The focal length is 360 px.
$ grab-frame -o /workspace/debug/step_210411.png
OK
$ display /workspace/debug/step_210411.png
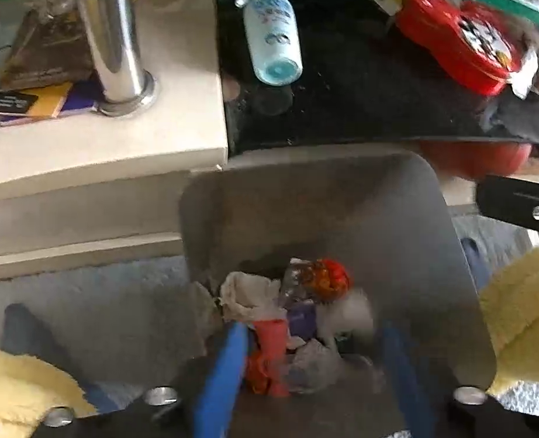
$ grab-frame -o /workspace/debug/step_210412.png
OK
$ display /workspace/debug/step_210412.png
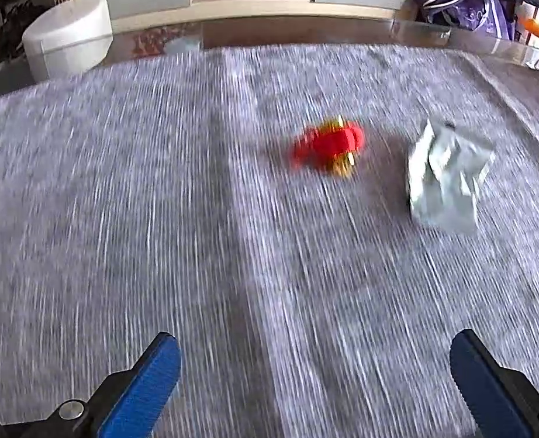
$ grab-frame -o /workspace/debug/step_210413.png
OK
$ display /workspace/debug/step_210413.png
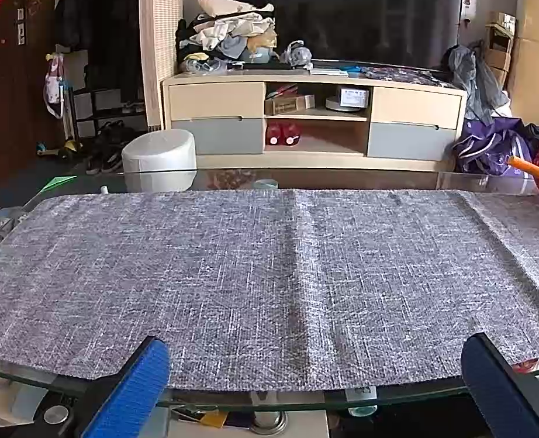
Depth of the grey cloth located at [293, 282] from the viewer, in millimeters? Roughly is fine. ~406 millimeters
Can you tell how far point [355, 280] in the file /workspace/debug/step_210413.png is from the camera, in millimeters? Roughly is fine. ~406 millimeters
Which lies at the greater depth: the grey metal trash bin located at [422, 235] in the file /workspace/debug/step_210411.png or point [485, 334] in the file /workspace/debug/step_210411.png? the grey metal trash bin located at [422, 235] in the file /workspace/debug/step_210411.png
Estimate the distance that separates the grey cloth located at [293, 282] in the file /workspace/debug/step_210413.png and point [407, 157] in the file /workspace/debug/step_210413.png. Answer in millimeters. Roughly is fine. ~1504 millimeters
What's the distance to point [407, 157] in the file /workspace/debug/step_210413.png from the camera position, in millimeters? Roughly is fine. ~1701 millimeters
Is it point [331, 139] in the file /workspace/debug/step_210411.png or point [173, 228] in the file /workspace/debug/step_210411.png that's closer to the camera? point [331, 139] in the file /workspace/debug/step_210411.png
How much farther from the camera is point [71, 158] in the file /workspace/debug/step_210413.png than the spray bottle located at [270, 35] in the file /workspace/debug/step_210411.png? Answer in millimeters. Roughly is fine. 1764 millimeters
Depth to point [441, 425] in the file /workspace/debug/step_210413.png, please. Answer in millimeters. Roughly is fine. ~387 millimeters
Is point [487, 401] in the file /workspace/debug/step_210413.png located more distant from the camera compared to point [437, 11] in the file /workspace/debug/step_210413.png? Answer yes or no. no
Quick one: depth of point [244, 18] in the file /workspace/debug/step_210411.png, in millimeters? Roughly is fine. ~288 millimeters
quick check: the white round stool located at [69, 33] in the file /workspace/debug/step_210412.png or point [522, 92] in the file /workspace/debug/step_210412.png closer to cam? point [522, 92] in the file /workspace/debug/step_210412.png
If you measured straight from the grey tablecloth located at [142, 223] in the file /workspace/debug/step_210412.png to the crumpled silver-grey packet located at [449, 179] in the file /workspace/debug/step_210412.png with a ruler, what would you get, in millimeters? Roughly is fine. ~225 millimeters
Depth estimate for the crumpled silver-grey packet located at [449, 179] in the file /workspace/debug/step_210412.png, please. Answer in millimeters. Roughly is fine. ~250 millimeters
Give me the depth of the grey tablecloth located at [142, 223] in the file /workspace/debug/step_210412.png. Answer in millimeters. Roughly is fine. ~229 millimeters
